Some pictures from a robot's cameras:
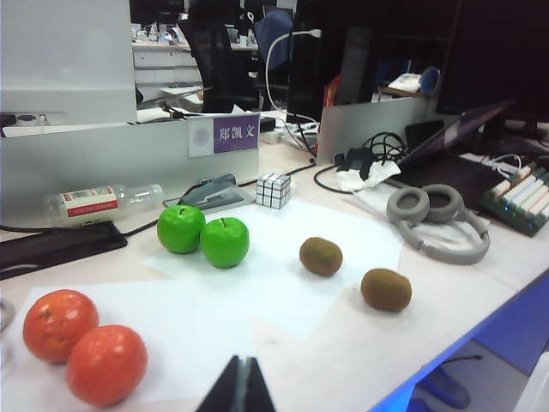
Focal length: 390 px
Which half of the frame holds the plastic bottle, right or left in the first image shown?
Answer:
left
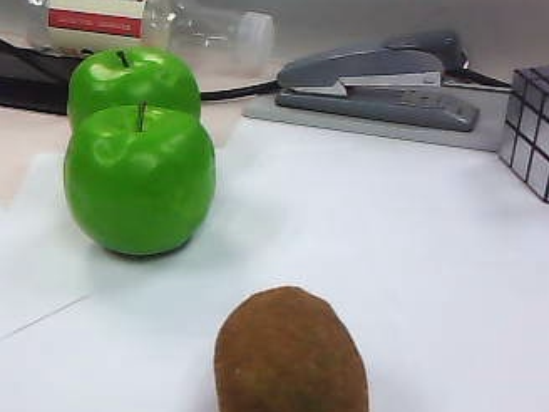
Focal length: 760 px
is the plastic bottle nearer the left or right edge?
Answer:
left
